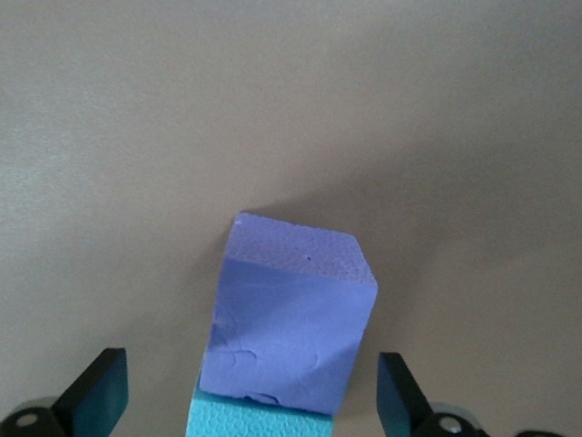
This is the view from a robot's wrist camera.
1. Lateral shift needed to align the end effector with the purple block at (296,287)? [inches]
0.6 in to the right
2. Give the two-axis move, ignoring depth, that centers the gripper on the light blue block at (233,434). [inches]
0.3 in to the left, then 1.1 in down
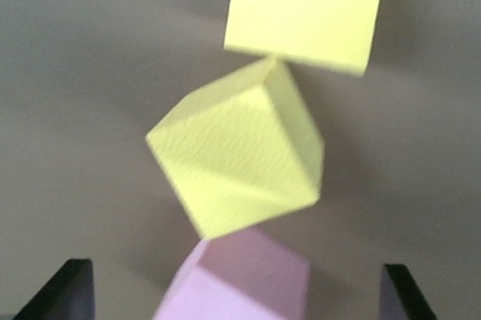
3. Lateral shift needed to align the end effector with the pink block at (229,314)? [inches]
0.4 in to the left
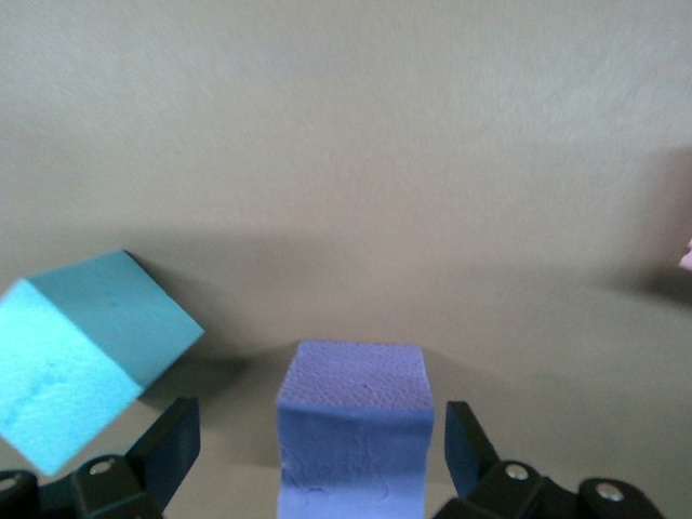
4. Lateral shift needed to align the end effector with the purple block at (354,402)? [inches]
0.5 in to the right
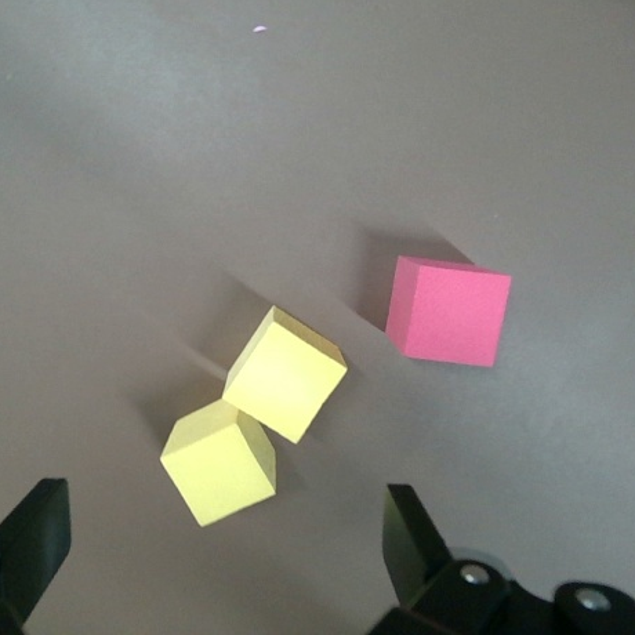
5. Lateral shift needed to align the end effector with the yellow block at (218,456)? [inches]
0.7 in to the left
